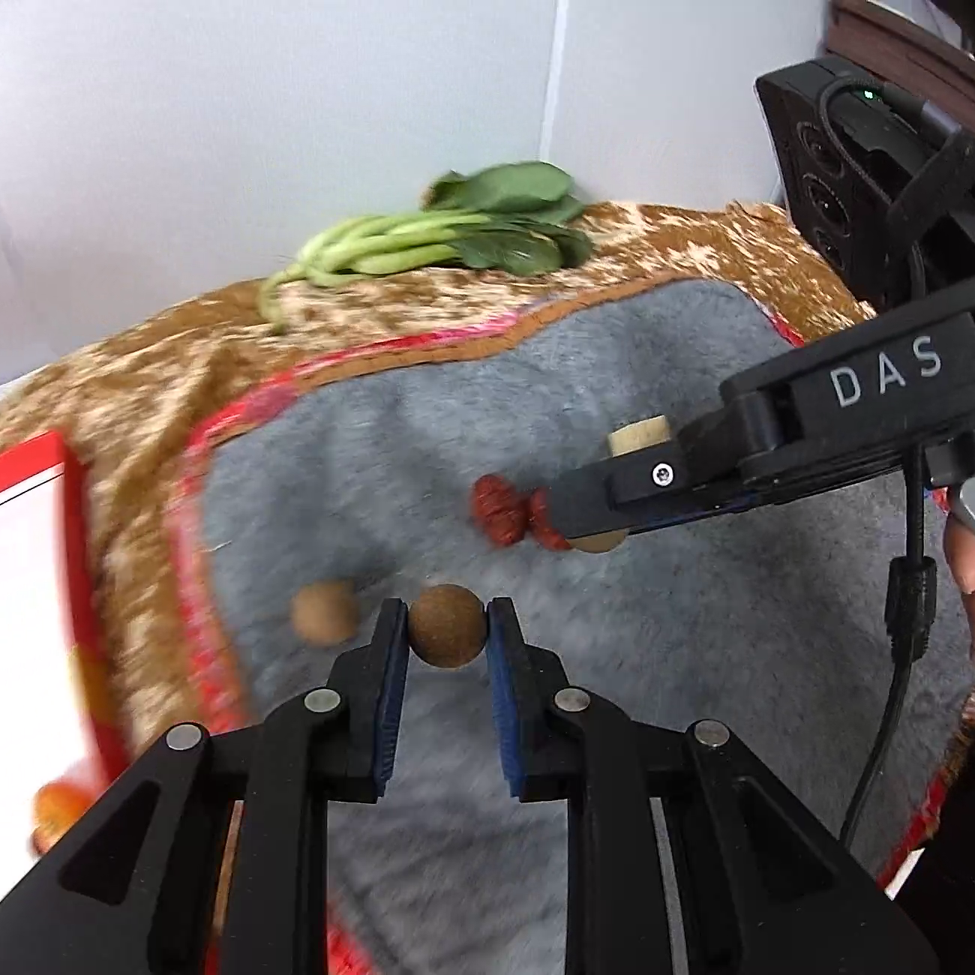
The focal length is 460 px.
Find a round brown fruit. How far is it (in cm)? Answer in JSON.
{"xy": [449, 628], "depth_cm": 10.9}
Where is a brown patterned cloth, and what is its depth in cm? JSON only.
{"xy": [128, 397], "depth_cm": 21.0}
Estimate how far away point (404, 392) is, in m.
0.208
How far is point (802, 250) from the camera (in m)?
0.334
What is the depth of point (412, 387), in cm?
20.9
